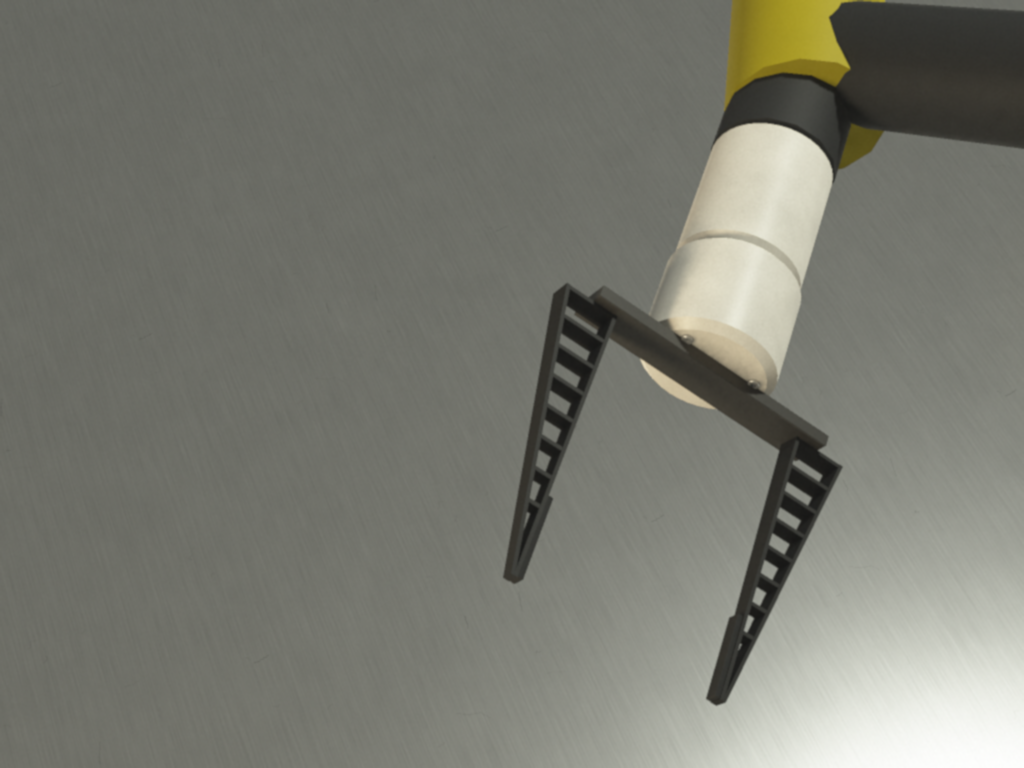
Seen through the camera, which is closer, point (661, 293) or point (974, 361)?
point (661, 293)

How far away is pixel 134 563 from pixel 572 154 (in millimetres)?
654

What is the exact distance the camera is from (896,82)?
0.709m

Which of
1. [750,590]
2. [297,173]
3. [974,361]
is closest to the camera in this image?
[750,590]

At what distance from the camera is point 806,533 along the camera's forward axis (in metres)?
0.661

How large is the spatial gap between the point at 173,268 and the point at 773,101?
1.087 metres

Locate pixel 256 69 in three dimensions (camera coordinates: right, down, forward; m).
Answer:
(-0.289, -0.355, 1.878)

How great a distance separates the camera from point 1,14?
1.926 meters

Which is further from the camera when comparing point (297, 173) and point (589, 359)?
point (297, 173)

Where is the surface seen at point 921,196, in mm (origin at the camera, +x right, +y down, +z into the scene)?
(437, -200, 1776)

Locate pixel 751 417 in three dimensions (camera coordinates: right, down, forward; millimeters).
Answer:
(97, 14, 677)

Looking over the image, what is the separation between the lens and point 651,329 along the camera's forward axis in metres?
0.653

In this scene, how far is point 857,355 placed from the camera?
1650 mm

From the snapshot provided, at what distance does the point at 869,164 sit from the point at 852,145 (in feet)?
3.524

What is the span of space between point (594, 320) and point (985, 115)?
0.185 m

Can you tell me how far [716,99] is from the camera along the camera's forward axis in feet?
6.097

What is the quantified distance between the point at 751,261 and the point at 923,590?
2.960 feet

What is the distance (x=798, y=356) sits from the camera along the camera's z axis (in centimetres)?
164.9

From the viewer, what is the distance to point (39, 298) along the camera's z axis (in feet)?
5.513

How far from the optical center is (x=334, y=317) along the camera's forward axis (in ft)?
5.480

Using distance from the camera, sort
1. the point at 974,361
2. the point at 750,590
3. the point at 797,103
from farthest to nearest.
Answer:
the point at 974,361, the point at 797,103, the point at 750,590

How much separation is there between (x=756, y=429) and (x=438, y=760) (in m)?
0.789
